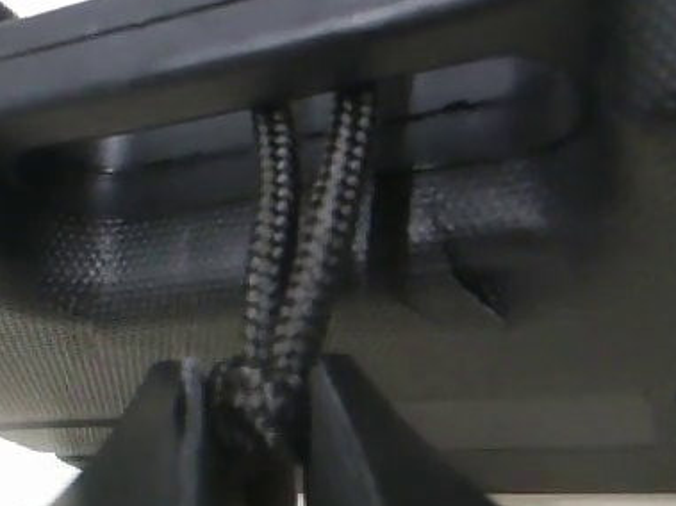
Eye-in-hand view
Operator: What depth does the camera see the case handle near (273,4) at? [centimeters] No need to be exact. Use a full sentence.
Robot: The case handle near (273,4) sits 11 centimeters from the camera.
Operator: Measure how much further back point (150,161) is relative to point (489,98). [centimeters] No need to be exact. Use a full sentence.
Robot: The depth of point (150,161) exceeds that of point (489,98) by 2 centimeters.
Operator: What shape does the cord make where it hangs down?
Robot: It forms a long, narrow loop.
Operator: point (402,36) further from lens than point (610,236)
Robot: no
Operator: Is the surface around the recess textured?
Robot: Yes, it has a fine textured pattern.
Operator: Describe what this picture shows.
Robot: A braided dark cord hangs from a black handle-like bar on a textured dark object, with the dark fingers of a gripper at the bottom near the cord's knot.
